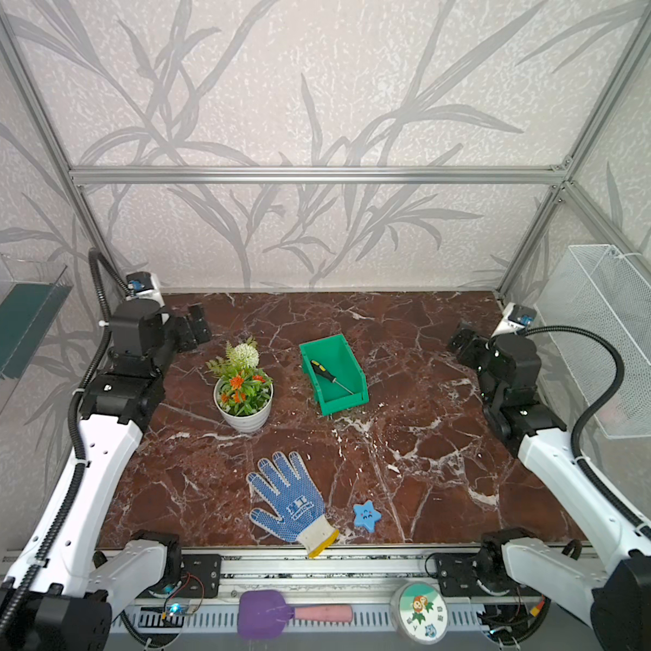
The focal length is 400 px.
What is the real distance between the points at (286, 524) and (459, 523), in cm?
35.5
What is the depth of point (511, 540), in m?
0.653
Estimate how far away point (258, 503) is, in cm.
84.1
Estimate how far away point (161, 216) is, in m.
1.076
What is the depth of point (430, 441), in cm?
93.6
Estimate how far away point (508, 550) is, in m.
0.636
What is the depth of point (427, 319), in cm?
117.0
